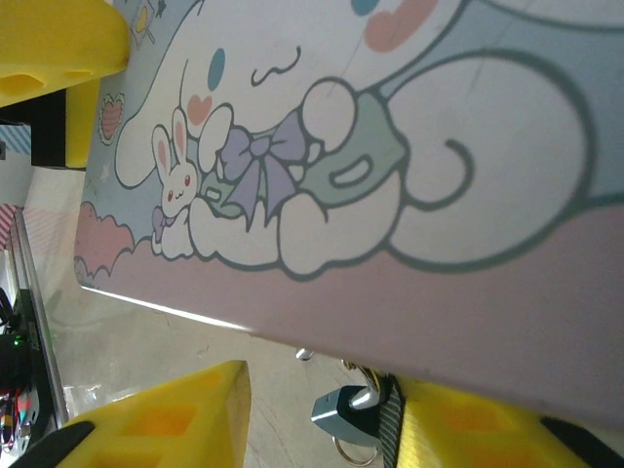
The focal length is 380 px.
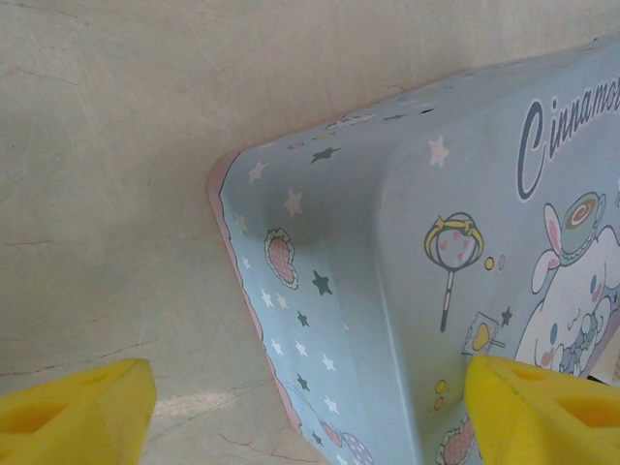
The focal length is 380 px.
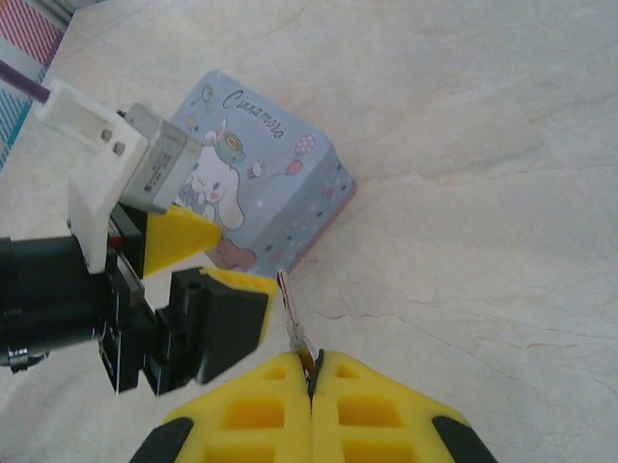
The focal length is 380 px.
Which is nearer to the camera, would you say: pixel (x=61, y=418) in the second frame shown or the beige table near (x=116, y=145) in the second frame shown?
pixel (x=61, y=418) in the second frame shown

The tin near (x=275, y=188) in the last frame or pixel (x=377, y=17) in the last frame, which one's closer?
the tin near (x=275, y=188) in the last frame

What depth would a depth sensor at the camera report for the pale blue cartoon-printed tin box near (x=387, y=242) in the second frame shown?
about 65 millimeters

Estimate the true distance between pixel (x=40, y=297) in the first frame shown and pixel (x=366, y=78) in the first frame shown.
about 497 millimeters

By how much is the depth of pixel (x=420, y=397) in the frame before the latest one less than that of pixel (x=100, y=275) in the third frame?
103 millimeters

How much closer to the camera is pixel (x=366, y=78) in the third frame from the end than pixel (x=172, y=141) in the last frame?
127 millimeters

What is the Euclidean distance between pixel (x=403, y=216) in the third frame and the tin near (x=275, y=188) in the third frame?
about 110 millimeters

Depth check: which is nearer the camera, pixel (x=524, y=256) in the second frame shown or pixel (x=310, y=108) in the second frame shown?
pixel (x=524, y=256) in the second frame shown

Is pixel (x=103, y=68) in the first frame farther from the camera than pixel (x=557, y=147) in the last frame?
no

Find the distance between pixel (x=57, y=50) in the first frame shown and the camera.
about 94 millimeters

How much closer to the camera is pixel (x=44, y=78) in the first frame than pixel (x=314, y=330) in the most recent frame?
219 millimeters

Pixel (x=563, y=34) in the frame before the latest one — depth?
about 265 millimeters

